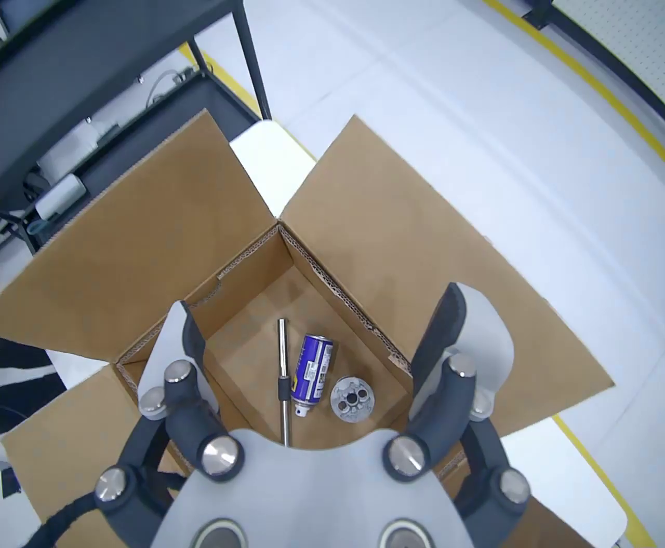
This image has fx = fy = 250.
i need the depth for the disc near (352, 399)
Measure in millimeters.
333 millimeters
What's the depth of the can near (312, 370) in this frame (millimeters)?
339 millimeters
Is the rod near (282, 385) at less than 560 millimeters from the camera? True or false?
true
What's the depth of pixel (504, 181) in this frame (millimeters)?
1143 millimeters
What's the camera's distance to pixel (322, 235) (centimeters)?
25.1 centimeters
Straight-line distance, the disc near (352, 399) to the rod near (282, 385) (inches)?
4.1 inches
